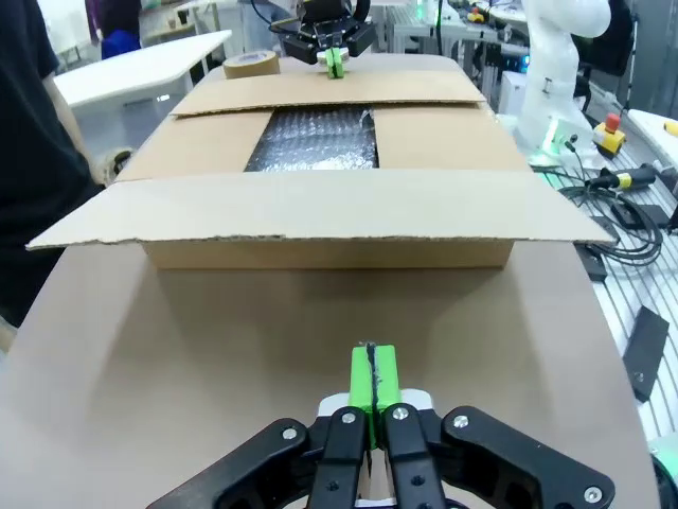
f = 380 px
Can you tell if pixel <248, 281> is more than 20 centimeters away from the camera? yes
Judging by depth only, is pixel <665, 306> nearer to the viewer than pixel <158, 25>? yes
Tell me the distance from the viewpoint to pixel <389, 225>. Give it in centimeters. 18.3 centimeters
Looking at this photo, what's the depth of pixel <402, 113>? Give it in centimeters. 35.1 centimeters
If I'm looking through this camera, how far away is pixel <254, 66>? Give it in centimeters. 71.9 centimeters
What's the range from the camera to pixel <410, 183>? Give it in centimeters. 24.3 centimeters
